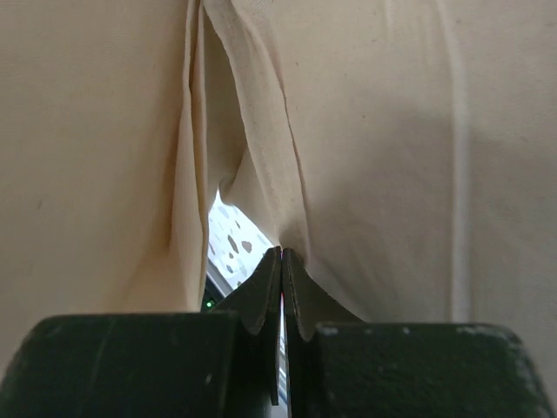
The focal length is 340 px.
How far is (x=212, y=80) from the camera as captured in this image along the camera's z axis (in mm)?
138

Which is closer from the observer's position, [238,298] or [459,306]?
[238,298]

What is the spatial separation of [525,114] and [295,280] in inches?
3.02

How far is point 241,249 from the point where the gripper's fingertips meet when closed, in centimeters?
19.0

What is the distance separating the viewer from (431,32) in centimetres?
9.5

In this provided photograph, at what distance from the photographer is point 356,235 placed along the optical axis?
0.444ft

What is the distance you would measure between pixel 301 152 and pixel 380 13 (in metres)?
0.054

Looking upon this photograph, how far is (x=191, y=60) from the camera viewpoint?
0.129 m

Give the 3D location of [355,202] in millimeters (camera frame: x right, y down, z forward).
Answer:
(27, -5, 131)

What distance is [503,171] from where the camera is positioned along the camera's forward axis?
0.097 metres

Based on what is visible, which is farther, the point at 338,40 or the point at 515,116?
the point at 338,40

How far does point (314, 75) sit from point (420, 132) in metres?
0.042

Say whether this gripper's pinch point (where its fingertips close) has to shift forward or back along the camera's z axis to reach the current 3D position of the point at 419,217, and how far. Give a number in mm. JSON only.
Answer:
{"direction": "back", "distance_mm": 33}

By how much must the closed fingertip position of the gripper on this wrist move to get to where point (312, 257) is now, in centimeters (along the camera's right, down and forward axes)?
(1.3, 0.1, 0.2)

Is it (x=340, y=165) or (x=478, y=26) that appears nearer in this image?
(x=478, y=26)

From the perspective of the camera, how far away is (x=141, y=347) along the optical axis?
32mm

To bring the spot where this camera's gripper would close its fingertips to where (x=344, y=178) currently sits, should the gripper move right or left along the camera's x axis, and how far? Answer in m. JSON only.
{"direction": "right", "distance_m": 0.024}

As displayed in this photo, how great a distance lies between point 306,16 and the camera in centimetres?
11.2

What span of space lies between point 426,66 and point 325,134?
0.041m

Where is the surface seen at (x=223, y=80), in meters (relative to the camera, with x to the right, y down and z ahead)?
(-0.026, -0.055, 0.140)

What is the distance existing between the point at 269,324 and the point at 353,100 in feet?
0.270

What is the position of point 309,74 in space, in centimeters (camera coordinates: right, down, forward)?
(0.9, -5.0, 12.1)

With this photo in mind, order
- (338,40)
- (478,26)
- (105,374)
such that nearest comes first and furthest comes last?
(105,374), (478,26), (338,40)

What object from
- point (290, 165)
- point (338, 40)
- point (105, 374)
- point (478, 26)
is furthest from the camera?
point (290, 165)

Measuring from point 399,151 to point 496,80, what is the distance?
33mm

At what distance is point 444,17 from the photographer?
9.3cm

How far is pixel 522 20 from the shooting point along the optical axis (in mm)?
84
